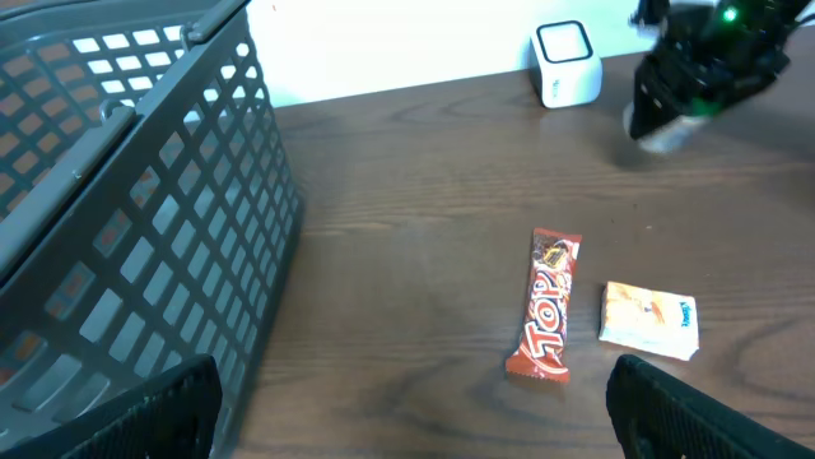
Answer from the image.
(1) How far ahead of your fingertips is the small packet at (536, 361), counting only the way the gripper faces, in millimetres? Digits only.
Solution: 205
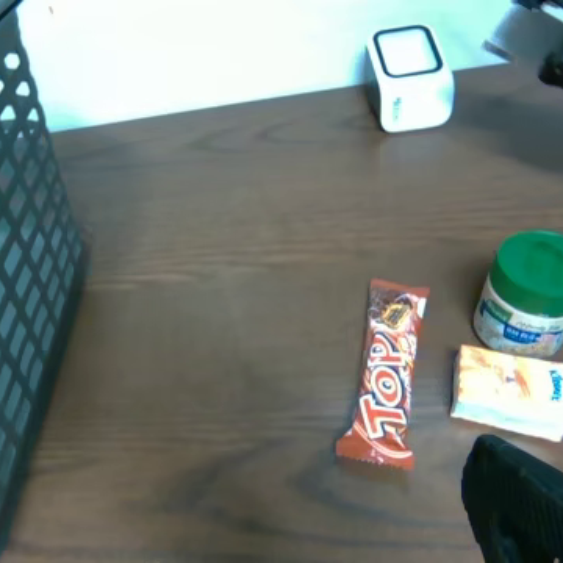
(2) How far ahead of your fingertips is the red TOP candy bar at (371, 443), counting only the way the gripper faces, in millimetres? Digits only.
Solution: 205
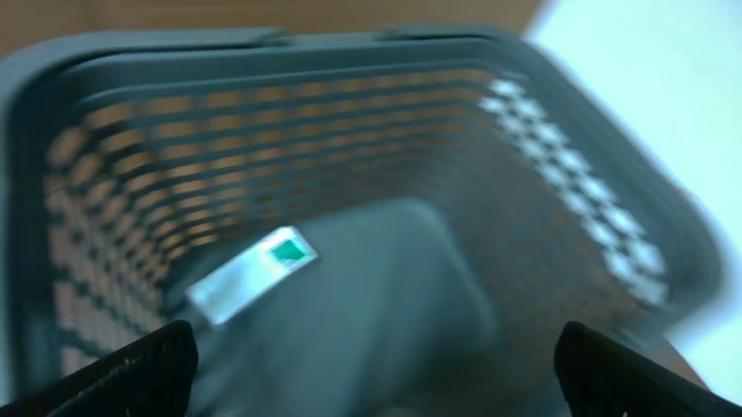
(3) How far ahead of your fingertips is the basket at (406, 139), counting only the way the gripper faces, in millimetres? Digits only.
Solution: 352
